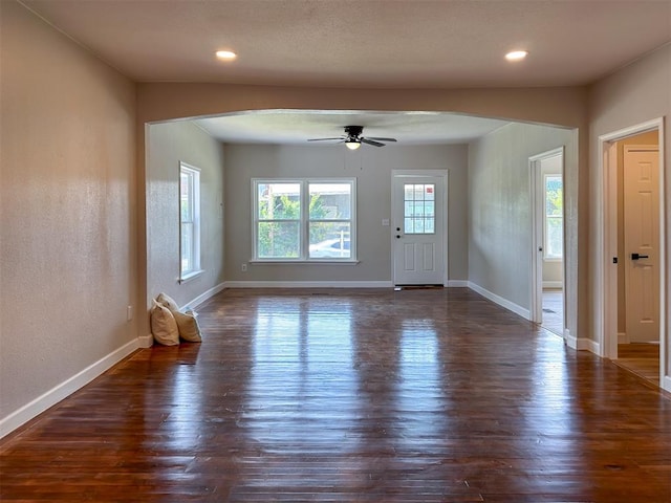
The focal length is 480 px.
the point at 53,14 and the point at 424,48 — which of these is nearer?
the point at 53,14

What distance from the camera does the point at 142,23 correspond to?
3.10 m

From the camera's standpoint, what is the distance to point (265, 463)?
2.39 meters

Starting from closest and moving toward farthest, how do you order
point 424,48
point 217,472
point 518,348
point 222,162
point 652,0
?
1. point 217,472
2. point 652,0
3. point 424,48
4. point 518,348
5. point 222,162

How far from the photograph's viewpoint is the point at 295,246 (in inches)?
349

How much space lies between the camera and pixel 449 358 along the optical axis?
14.0ft

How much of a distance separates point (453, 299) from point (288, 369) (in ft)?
13.7

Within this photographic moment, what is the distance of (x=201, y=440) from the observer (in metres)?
2.66

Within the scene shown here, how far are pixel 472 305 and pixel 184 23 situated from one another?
5.34 meters

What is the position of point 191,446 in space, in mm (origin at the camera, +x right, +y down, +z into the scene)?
(-770, 1045, 2580)

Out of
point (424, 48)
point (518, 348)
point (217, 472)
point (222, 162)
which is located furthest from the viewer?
point (222, 162)

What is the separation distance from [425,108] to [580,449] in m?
3.18

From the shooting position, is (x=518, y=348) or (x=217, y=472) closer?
(x=217, y=472)

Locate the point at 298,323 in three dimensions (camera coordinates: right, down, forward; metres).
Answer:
(-0.44, 0.85, 5.72)

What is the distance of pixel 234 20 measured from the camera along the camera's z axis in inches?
120

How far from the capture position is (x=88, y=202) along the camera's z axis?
11.8 ft

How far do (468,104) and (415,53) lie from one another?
116 centimetres

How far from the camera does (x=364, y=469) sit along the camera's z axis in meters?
2.33

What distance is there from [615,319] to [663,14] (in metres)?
2.53

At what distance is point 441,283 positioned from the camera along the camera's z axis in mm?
8875

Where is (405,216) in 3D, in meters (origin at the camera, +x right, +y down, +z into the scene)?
(1.28, -0.64, 8.84)

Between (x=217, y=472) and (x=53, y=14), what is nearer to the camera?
(x=217, y=472)

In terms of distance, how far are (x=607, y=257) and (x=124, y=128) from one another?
443cm
